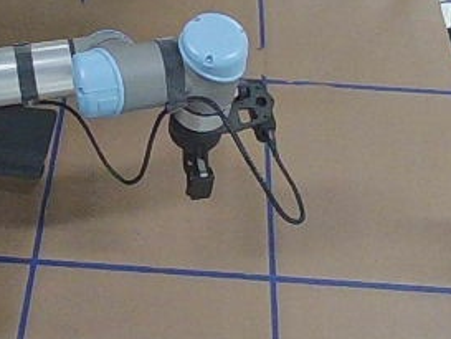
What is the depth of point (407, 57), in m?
1.274
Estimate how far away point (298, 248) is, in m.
1.035
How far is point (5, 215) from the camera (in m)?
1.070
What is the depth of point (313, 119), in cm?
118.9
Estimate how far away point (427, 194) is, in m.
1.093
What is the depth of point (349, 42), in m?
1.299
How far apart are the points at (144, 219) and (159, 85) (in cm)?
46.2
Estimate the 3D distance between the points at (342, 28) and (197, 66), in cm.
76.5
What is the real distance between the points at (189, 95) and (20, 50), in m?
0.232
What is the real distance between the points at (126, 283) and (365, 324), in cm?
38.6
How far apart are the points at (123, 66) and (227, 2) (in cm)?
75.7
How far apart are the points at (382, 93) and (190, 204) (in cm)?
46.2
